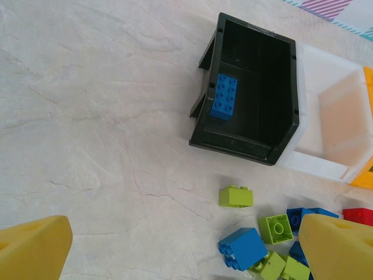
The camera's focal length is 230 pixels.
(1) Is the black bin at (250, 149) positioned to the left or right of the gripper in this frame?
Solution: right
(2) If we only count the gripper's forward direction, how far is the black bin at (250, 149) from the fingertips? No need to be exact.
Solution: 0.19 meters
